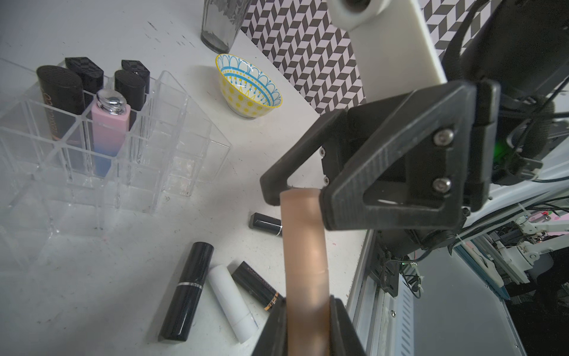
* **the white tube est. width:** 21 millimetres
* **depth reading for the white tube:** 186 millimetres
